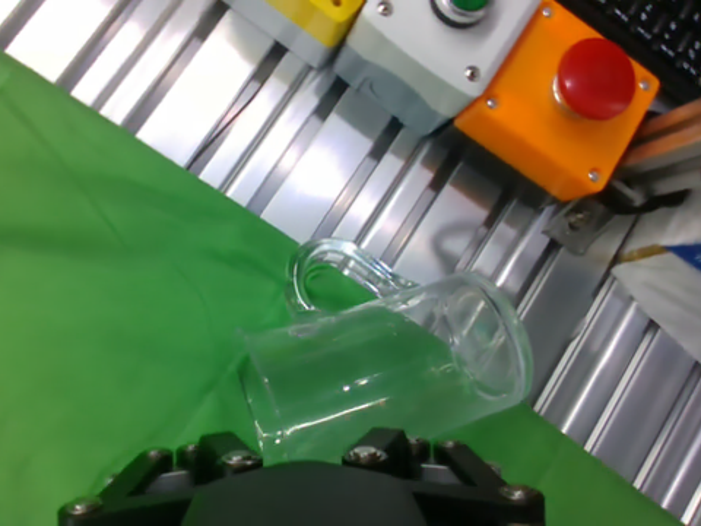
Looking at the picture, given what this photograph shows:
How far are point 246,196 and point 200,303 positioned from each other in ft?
0.209

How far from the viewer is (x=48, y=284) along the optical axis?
33.1 centimetres

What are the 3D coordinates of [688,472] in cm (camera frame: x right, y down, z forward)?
(20.4, 12.7, 41.4)

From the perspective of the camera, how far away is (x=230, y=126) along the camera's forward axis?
0.363m

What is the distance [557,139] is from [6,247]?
0.282 m

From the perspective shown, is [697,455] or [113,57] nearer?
[113,57]

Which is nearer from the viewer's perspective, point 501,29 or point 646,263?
point 501,29

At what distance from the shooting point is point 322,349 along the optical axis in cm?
34.5

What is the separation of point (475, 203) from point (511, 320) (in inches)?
2.81

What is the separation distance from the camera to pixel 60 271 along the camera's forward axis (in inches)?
13.08

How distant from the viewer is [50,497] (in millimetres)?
325

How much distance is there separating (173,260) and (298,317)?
74mm

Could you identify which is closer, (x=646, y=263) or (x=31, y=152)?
(x=31, y=152)

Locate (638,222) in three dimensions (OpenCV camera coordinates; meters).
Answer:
(0.175, -0.024, 0.413)

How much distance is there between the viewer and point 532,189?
404 millimetres

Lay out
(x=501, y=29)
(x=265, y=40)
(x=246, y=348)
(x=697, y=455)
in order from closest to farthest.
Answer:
(x=501, y=29)
(x=246, y=348)
(x=265, y=40)
(x=697, y=455)

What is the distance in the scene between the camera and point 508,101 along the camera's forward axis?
331mm

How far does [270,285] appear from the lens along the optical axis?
0.358m

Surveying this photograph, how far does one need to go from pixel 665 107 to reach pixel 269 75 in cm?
24.5

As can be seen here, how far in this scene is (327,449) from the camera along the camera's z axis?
0.345m

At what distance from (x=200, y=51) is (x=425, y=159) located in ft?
0.465

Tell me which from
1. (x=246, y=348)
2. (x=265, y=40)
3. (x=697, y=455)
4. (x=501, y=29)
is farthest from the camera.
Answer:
(x=697, y=455)

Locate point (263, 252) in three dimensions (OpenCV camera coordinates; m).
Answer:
(-0.047, -0.006, 0.357)
